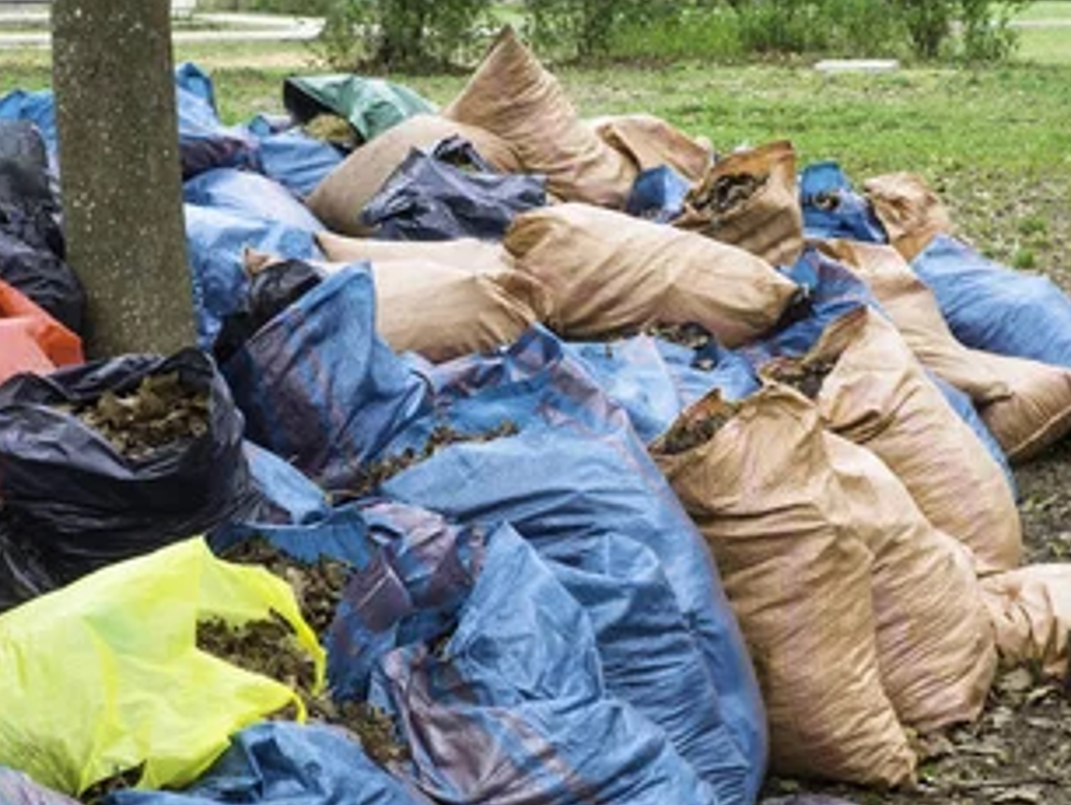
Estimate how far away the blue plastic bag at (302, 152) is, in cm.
652.3
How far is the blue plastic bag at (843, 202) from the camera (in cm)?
680.1
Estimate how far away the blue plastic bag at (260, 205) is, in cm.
573.8
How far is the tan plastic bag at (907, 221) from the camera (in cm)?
713.3
